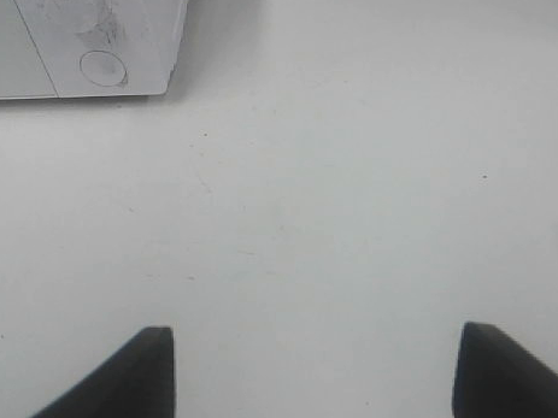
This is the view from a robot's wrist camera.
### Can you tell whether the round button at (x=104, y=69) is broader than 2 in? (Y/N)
N

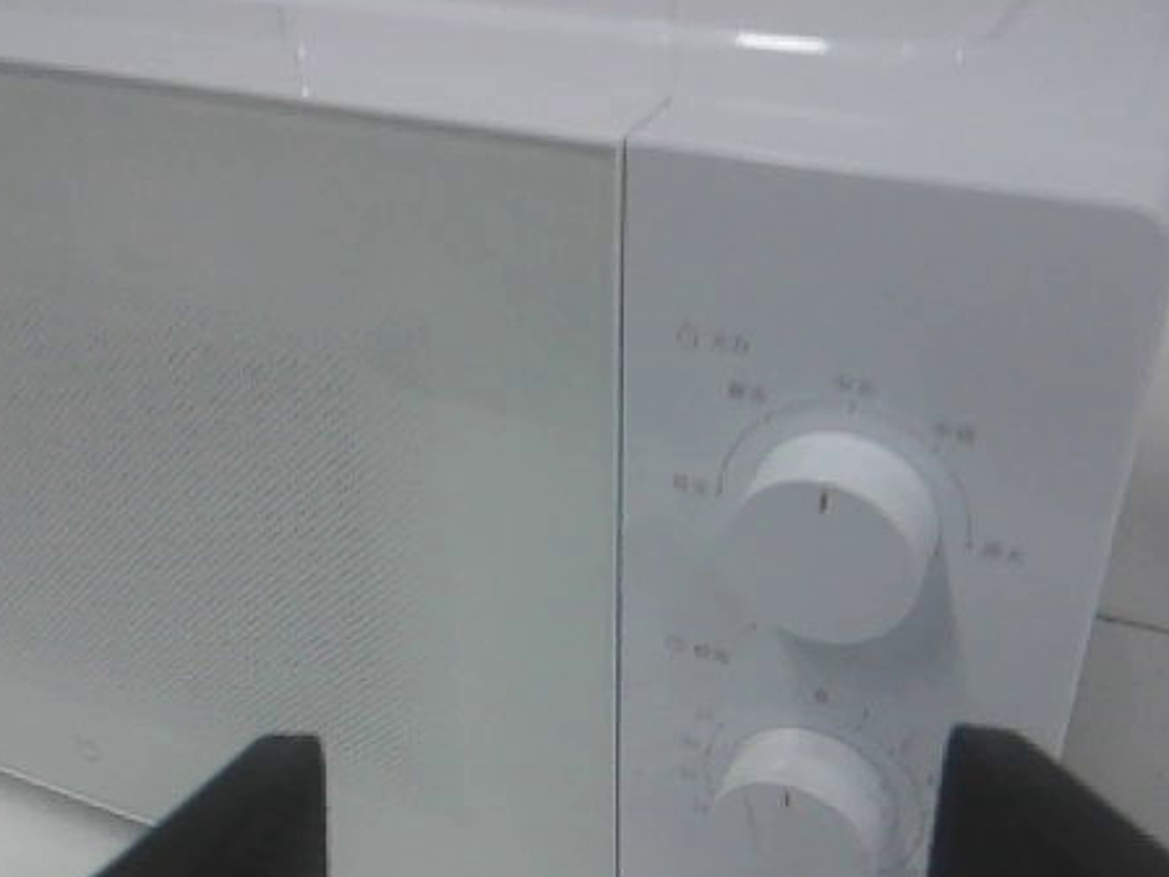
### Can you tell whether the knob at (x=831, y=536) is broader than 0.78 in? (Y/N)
Y

